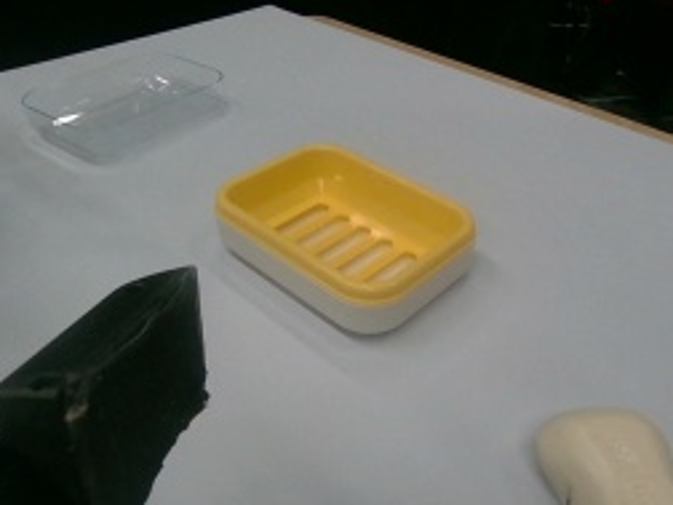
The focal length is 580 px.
### From the camera, how far is the spot at x=615, y=150?
43.8 cm

### Could you check which is nearer to the camera, the soap bar near x=626, y=487 or the spot at x=572, y=244?
the soap bar near x=626, y=487

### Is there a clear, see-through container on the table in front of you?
Yes, there is.

### Find the depth of the spot at x=327, y=70.
56.3 cm

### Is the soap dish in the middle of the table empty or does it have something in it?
It's empty.

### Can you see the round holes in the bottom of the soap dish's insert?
The openings in the bottom of the insert are long slots, not round holes.

### Is the separation between the spot at x=452, y=426 and the camera under 50 cm? (Y/N)
Y

